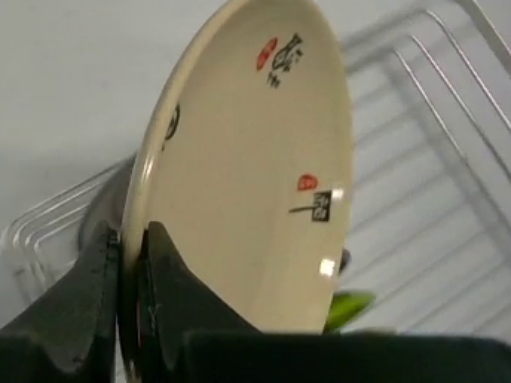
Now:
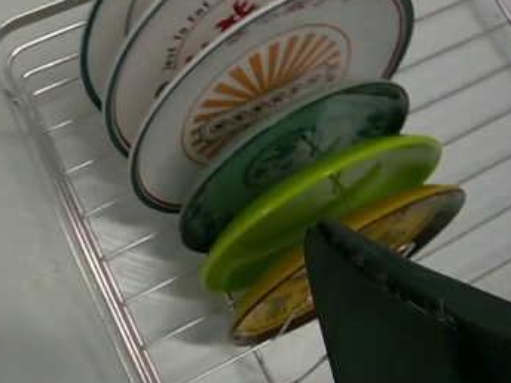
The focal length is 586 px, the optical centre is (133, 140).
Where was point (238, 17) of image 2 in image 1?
hidden
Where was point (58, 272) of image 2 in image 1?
out of view
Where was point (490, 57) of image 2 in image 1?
[430, 160]
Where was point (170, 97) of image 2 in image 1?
hidden
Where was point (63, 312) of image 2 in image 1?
out of view
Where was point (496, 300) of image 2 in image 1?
on the gripper
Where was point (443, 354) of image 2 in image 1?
on the gripper
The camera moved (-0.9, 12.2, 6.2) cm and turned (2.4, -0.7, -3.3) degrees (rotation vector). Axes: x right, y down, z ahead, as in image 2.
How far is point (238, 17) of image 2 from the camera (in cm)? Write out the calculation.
Same point in image 1: hidden, so can't triangulate
Depth by eye ≈ 31.2 cm
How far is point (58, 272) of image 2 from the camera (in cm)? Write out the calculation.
Same point in image 1: out of view, so can't triangulate
Depth by eye ≈ 37.7 cm
